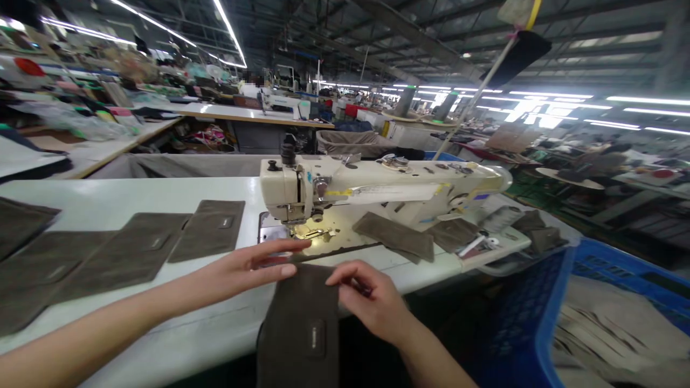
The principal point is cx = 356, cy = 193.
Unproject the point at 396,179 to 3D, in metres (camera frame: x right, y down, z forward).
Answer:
(0.067, -0.031, 0.284)

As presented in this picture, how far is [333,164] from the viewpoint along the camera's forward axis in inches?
10.61

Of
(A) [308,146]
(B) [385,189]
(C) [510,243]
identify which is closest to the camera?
(B) [385,189]

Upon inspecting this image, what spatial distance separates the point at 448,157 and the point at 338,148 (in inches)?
40.94

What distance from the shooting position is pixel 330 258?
333 mm

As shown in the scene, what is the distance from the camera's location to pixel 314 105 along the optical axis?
1.686 meters

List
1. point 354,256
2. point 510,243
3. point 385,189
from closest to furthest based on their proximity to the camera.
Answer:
point 385,189 < point 354,256 < point 510,243

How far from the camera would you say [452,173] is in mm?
345

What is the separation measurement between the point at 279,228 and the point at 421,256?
12.97 inches

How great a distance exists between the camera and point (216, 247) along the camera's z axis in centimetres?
30.3

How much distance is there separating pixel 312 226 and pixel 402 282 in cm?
24.3

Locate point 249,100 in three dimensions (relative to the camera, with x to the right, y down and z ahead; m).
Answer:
(-1.391, -1.586, 2.168)

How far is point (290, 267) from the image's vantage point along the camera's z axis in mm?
195

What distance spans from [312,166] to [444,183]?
0.875 ft

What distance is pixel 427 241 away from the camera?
404mm

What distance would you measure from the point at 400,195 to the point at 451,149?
3249 mm

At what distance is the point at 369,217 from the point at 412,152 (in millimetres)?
1103

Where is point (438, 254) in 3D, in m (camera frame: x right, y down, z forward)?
(0.187, 0.187, 0.386)

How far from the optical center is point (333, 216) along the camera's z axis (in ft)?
1.449

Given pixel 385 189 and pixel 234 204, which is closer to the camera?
pixel 385 189

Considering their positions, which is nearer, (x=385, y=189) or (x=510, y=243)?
(x=385, y=189)

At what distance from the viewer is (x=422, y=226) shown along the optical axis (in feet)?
1.511
